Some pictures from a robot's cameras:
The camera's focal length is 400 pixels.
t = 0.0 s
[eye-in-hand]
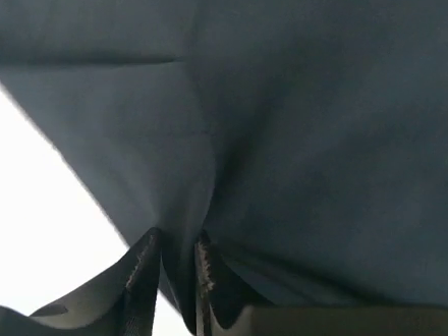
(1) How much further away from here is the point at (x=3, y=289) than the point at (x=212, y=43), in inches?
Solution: 1.1
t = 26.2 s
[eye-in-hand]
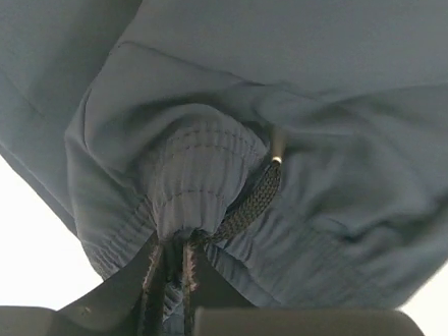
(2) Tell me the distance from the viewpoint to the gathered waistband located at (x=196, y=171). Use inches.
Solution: 6.0
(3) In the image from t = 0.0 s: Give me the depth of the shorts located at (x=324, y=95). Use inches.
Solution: 5.7
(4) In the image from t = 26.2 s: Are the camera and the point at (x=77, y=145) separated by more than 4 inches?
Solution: yes
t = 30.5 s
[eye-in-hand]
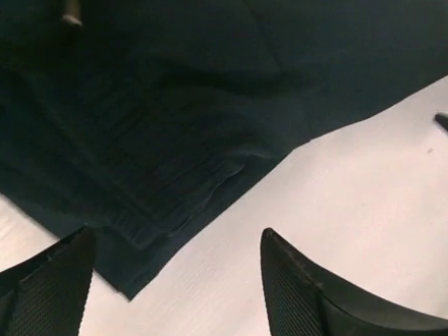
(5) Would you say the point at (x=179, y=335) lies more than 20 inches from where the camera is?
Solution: no
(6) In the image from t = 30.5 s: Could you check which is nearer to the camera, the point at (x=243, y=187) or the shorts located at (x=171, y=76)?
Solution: shorts located at (x=171, y=76)
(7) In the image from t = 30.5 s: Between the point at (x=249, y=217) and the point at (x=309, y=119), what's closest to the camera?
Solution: point at (x=309, y=119)
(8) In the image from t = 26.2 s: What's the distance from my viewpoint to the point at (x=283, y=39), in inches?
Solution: 6.9
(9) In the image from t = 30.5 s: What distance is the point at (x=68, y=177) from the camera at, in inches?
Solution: 6.1
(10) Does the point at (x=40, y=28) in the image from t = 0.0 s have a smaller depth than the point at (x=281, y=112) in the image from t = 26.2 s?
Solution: yes
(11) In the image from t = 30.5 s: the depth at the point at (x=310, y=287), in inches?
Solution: 3.6
